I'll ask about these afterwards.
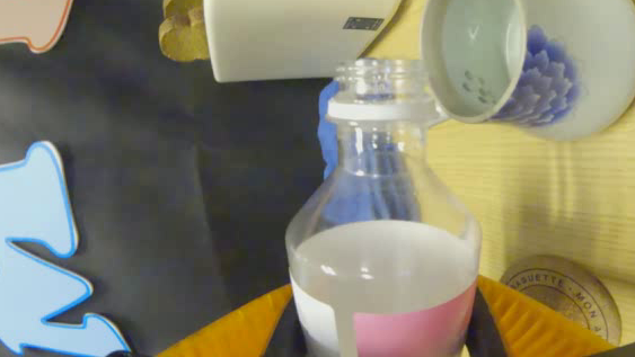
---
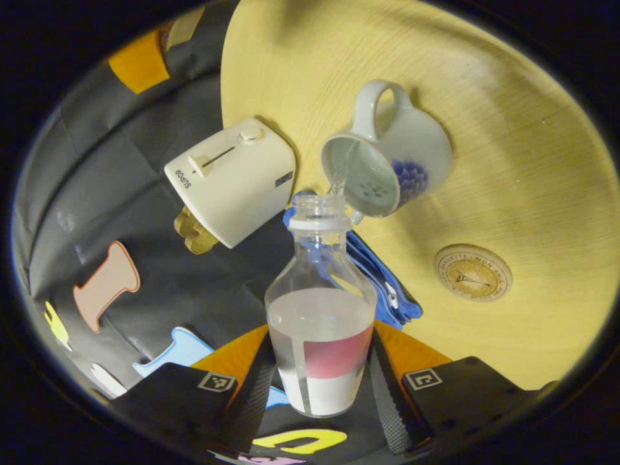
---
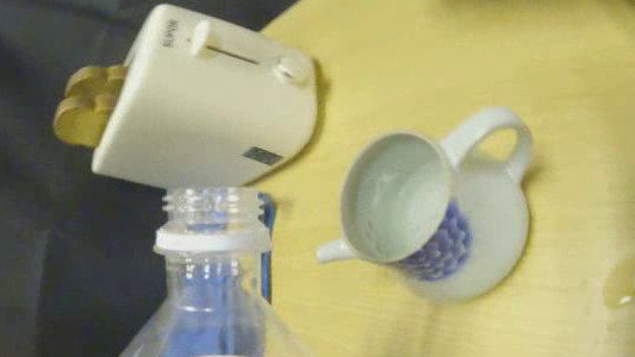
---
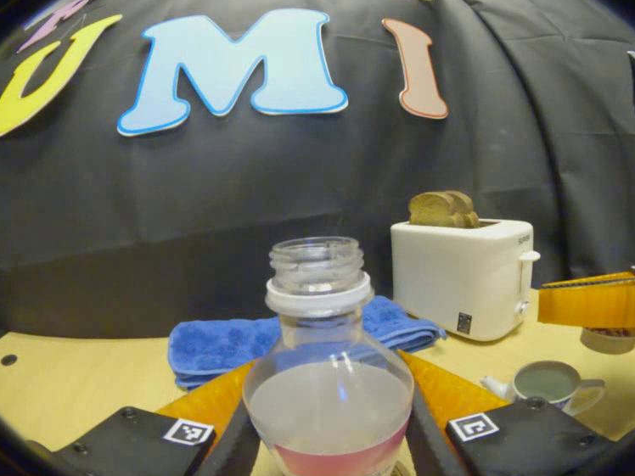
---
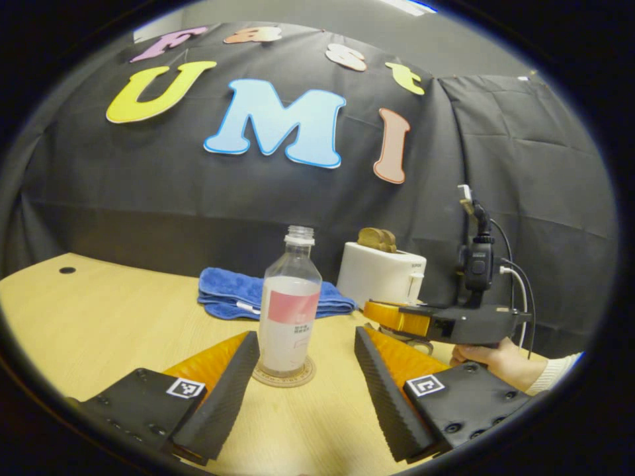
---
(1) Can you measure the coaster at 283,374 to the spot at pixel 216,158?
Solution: ~0.536 meters
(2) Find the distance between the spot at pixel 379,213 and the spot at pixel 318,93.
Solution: Estimated: 0.495 meters.
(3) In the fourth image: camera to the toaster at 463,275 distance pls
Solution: It's roughly 0.320 meters from the lens.
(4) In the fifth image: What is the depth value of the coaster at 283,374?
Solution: 0.215 meters or so.
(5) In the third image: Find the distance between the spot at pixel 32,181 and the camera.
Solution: Somewhere near 0.327 meters.
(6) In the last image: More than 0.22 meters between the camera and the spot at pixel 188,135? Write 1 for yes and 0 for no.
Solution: 1
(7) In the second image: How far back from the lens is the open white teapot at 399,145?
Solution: It's 0.100 meters away.
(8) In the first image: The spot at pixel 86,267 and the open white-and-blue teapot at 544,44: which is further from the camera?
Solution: The spot at pixel 86,267 is farther.
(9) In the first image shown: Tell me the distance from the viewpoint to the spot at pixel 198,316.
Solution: Maybe 0.428 meters.
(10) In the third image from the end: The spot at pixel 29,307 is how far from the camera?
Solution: About 0.284 meters.
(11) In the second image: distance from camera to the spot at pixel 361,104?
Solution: The spot at pixel 361,104 sits about 0.086 meters away.
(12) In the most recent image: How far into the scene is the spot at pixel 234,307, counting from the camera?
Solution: Looks like 0.380 meters.
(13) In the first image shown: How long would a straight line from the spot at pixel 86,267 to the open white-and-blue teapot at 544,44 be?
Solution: 0.510 meters or so.
